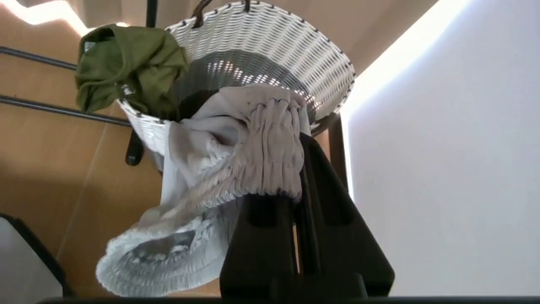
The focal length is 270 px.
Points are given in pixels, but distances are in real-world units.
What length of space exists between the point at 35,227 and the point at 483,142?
104.5cm

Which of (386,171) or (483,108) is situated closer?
(483,108)

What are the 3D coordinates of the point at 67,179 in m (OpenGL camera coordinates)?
(-0.510, -0.064, -0.678)

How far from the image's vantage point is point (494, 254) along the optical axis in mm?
578

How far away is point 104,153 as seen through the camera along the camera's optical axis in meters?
0.735

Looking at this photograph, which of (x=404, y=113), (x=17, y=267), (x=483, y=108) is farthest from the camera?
(x=404, y=113)

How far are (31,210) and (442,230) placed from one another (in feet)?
3.252

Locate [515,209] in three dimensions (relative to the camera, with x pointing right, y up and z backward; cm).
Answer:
(49.8, -11.4, -55.6)

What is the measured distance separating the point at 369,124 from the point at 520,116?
431 millimetres

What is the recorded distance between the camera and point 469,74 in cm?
67.1

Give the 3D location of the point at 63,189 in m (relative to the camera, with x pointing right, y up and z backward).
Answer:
(-0.512, -0.089, -0.669)

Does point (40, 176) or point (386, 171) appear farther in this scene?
point (386, 171)

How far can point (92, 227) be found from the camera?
66.8 centimetres

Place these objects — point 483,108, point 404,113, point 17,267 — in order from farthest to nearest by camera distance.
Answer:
point 404,113, point 483,108, point 17,267

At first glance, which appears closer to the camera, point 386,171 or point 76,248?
point 76,248

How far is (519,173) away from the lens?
0.557 meters

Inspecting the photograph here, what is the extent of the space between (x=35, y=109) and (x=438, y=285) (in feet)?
3.676

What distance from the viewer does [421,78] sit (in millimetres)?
790

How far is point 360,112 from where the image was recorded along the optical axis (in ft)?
3.296

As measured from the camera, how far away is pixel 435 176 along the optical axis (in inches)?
28.51

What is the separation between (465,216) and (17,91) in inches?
45.50

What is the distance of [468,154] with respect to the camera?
2.142 ft

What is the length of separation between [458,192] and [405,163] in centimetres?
17.7
